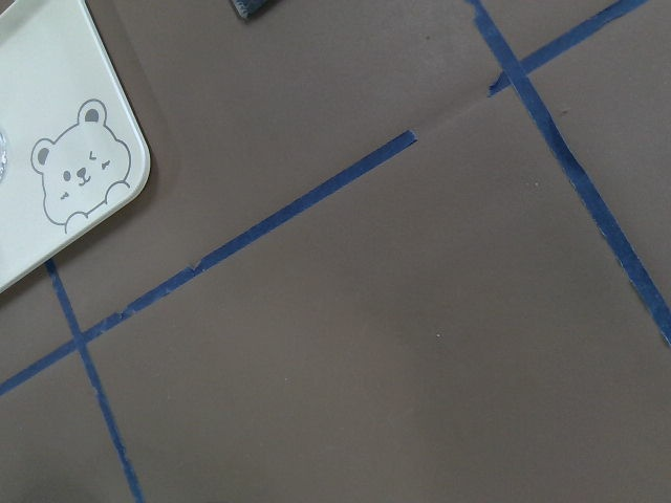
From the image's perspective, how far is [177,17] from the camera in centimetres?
38.9

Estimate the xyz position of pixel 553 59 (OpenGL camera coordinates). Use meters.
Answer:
(0.132, 0.117, -0.296)

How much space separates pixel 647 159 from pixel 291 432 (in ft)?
0.942

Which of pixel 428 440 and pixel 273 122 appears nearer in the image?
pixel 428 440

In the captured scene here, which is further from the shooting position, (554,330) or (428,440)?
(428,440)

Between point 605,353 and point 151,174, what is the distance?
34.8 centimetres

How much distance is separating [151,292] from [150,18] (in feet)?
0.739

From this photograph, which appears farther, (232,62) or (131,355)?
(131,355)

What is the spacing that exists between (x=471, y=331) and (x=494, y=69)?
16.7 cm

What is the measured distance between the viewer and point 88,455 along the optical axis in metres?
0.407

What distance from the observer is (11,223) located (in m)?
0.441

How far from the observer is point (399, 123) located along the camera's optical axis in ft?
1.071

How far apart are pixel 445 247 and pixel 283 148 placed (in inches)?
5.41

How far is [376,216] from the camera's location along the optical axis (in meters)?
0.330

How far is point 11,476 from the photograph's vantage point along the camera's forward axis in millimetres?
435

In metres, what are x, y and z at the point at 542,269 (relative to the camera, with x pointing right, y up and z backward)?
(0.125, -0.012, -0.295)

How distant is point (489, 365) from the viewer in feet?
0.998

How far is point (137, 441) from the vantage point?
39.1 cm

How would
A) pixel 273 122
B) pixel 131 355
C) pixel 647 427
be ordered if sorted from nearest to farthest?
1. pixel 647 427
2. pixel 273 122
3. pixel 131 355

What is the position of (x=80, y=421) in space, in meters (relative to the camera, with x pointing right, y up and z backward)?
(-0.218, -0.146, -0.411)

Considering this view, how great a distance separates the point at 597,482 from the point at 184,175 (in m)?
0.350

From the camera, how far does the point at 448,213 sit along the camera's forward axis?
1.032ft

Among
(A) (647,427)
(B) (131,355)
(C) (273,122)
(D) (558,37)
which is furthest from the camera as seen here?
(B) (131,355)
